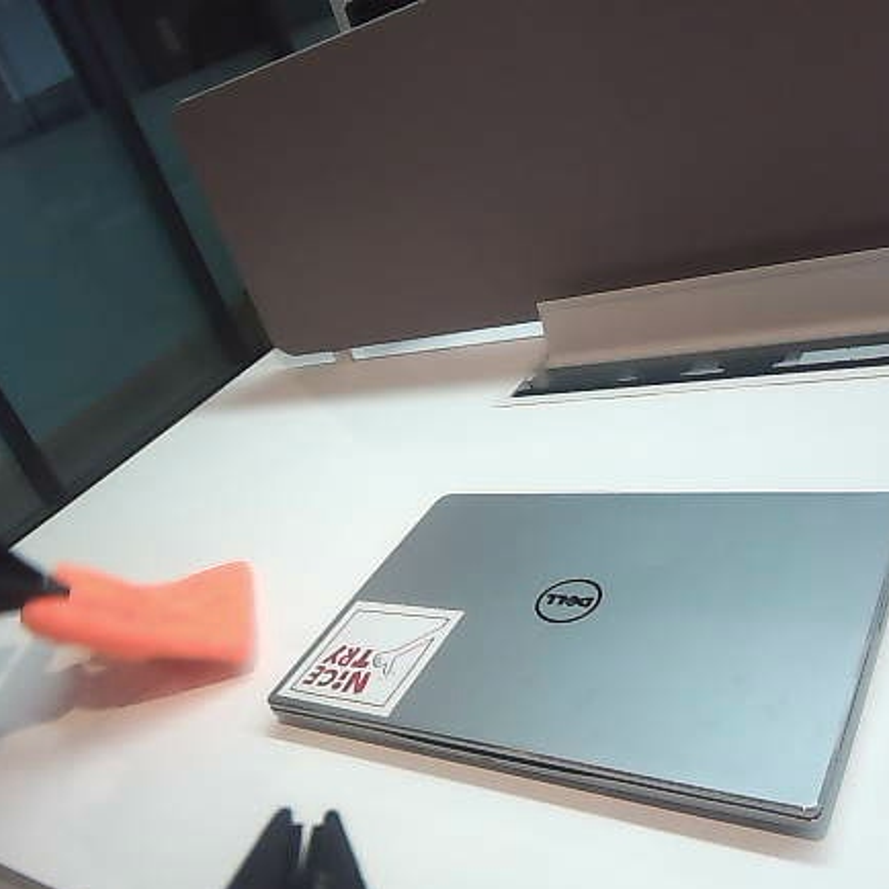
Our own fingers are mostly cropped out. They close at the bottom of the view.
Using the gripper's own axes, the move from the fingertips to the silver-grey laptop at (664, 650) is 141 mm right, 242 mm down and 309 mm forward.
